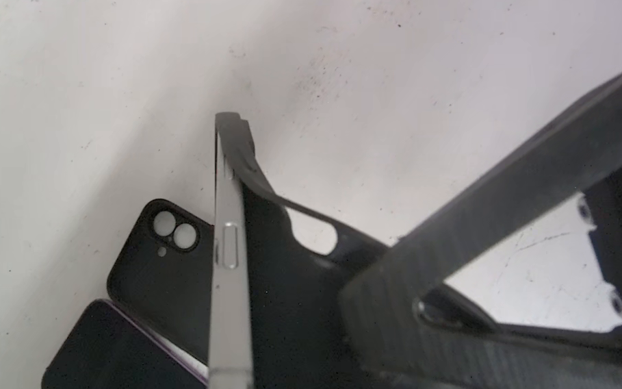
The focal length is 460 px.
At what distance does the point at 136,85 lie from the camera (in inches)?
13.32

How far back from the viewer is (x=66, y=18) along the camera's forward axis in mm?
354

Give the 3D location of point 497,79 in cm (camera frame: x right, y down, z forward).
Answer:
(12.0, -7.2, 33.1)

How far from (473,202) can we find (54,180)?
322 millimetres

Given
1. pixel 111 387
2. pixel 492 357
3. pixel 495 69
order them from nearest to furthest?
1. pixel 492 357
2. pixel 111 387
3. pixel 495 69

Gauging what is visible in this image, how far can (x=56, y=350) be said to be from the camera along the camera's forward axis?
0.297m

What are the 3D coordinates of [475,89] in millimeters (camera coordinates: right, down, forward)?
(105, -66, 330)

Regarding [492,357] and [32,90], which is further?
[32,90]

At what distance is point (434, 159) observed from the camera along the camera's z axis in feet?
1.051

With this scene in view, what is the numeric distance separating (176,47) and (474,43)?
21.4 centimetres

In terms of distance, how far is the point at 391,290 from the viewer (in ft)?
0.321

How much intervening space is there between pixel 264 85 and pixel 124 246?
0.482ft

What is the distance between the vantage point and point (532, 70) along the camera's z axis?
1.088 feet

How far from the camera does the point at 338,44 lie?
1.117 ft

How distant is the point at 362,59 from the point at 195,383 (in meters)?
0.234

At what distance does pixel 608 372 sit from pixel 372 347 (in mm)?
39

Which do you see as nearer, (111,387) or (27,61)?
(111,387)

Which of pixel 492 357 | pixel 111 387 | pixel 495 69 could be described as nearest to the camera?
pixel 492 357

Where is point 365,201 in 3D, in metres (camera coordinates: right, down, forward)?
(0.033, 0.004, 0.315)

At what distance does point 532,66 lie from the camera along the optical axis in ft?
1.091

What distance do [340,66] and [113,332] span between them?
23.2cm

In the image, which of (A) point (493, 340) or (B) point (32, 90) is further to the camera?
(B) point (32, 90)

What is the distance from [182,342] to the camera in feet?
0.963
